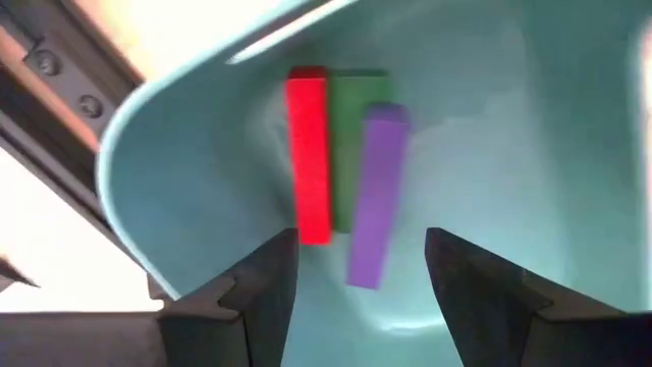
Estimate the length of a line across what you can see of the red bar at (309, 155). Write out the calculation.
Physical size ≈ 1.5 cm
Opposite edges: (291, 156), (328, 155)
Size in the image = √((328 - 291)² + (156 - 155)²) = 37 px
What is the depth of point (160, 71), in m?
0.151
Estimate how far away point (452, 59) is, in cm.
13.1
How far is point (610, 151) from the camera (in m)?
0.108
